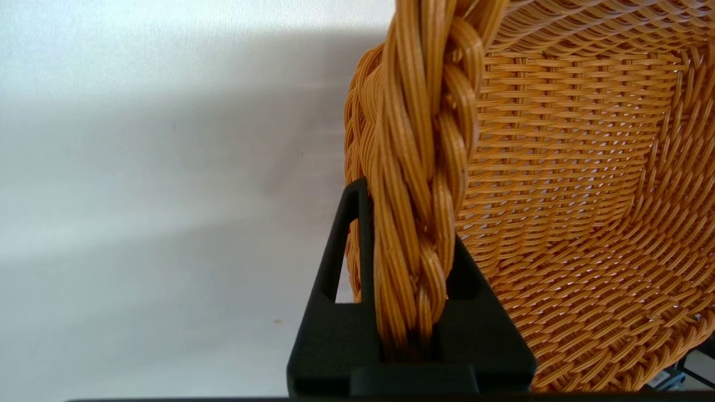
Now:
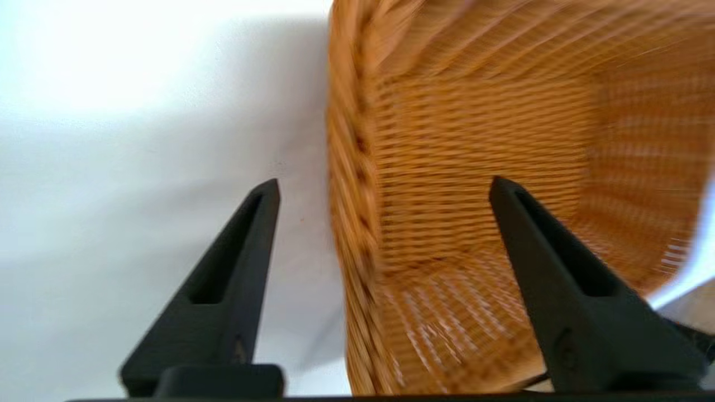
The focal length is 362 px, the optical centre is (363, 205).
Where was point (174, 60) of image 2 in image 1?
[173, 40]
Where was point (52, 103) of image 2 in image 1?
[32, 91]
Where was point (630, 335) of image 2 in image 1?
on the gripper
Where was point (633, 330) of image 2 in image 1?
on the gripper
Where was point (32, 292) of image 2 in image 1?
[17, 303]
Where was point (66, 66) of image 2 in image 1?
[46, 47]
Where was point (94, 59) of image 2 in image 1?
[79, 39]
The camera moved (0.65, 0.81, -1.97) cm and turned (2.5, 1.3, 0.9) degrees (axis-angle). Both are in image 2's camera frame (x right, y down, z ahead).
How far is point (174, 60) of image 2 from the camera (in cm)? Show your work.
In image 1: (173, 40)
Lens distortion: small
Without the rotation = (173, 40) rotated by (-2.5, -1.3, -0.9) degrees = (164, 60)
Shift in x = 164 − 174 = -10 px
Pixels from centre = 164 − 363 = -199 px
Depth = (focal length × move right − pixels from centre × move ahead) / shift = (362 × 0.65 − (-199) × (-1.97)) / (-10) = (235.3 − 392.03) / (-10) = -156.73 / (-10) = 15.7 cm
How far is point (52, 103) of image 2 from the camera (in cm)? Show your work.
In image 1: (32, 91)
Lens distortion: small
Without the rotation = (32, 91) rotated by (-2.5, -1.3, -0.9) degrees = (19, 111)
Shift in x = 19 − 52 = -33 px
Pixels from centre = 19 − 363 = -344 px
Depth = (focal length × move right − pixels from centre × move ahead) / shift = (362 × 0.65 − (-344) × (-1.97)) / (-33) = (235.3 − 677.68) / (-33) = -442.38 / (-33) = 13.4 cm
